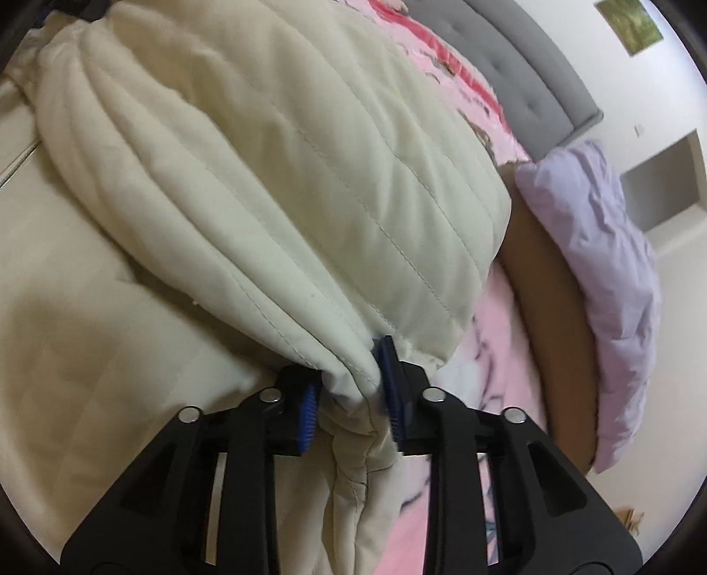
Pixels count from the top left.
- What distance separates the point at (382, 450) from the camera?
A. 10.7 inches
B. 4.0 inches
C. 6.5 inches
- B.
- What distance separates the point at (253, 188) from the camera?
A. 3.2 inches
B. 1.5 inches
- A.
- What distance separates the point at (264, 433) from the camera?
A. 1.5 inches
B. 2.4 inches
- B.
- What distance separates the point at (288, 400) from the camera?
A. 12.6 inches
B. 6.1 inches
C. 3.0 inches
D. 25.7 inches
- C.
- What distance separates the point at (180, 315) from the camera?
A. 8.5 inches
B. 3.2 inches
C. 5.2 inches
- B.
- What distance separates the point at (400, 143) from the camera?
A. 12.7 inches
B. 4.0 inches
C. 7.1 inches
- B.
